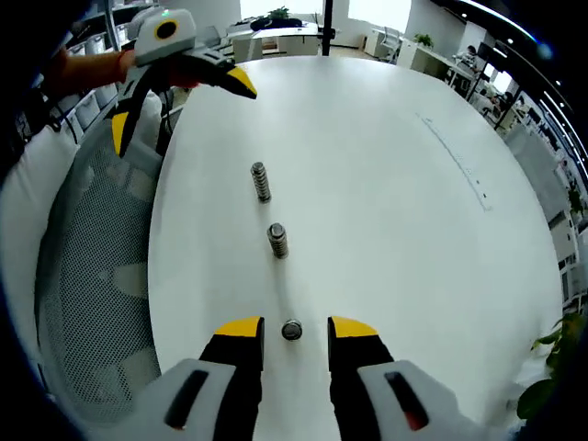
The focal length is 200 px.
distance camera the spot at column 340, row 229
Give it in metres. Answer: 0.224 metres
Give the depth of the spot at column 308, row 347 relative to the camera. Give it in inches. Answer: 6.7 inches
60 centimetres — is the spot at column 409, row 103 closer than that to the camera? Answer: yes
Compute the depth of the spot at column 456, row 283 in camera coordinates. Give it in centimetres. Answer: 19.0 centimetres
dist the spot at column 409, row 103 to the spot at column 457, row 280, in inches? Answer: 17.9 inches
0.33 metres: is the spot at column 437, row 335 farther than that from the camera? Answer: no
